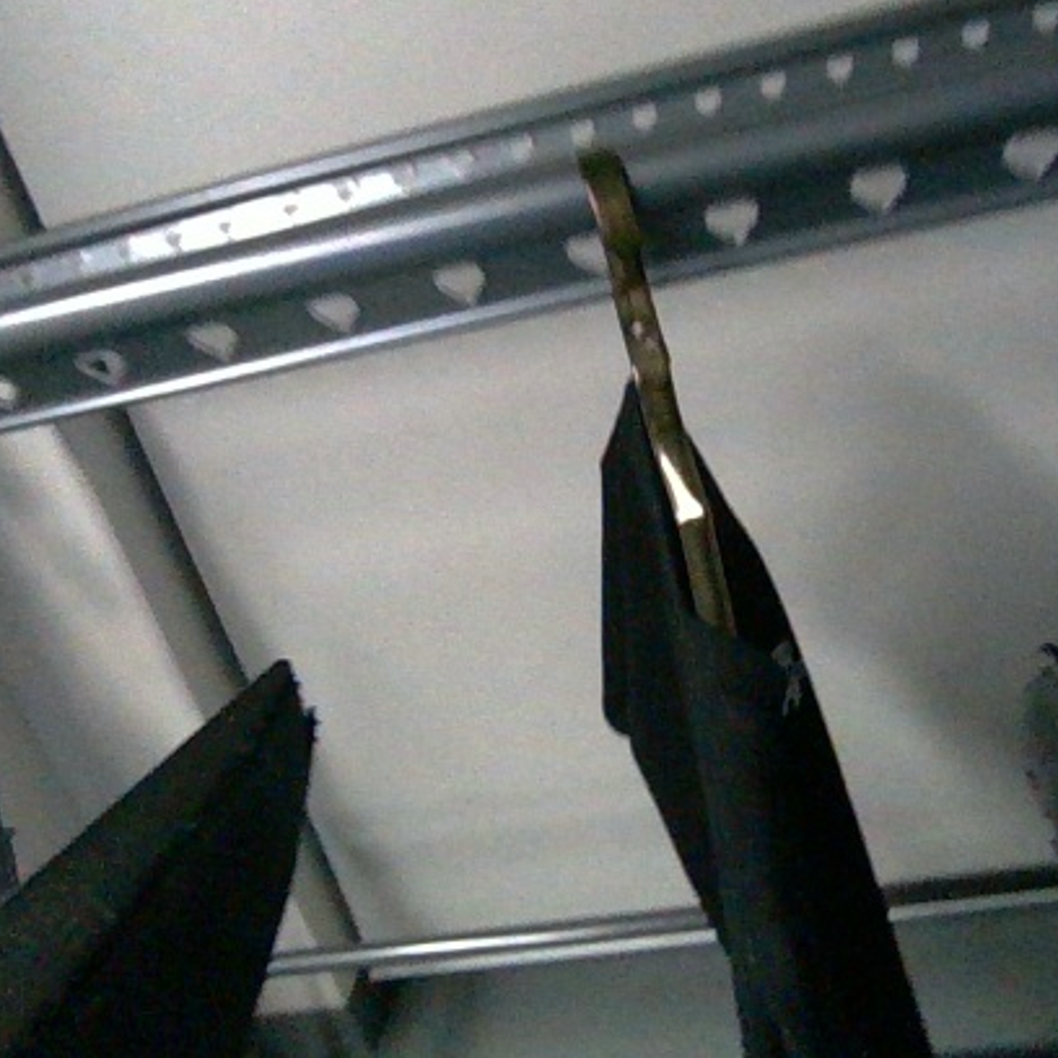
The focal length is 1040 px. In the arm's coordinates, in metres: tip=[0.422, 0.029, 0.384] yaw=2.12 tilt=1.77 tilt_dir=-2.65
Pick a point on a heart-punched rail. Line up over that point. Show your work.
Heart-punched rail: at (506, 268)
Spot straight below the gripper: (639, 679)
Error right in the picture ≈ -0.025 m
Error up in the picture ≈ 0.271 m
Picture right, in the arm's axes = (cos(yaw), sin(yaw)) = (cos(2.12), sin(2.12)) = (-0.522, 0.853)
Picture up, in the arm's axes = (-sin(yaw), cos(yaw)) = (-0.853, -0.522)
Move = error right × picture right + error up × picture up = -0.025 × (-0.522, 0.853) + 0.271 × (-0.853, -0.522) = (-0.218, -0.163) m
New position = tip + move = (0.422, 0.029) + (-0.218, -0.163) = (0.204, -0.134) m
Distance to move = √((-0.218)² + (-0.163)²) = 0.272 m
Already lined up (within 0.02 m)? 0.272 ≥ 0.02, so no
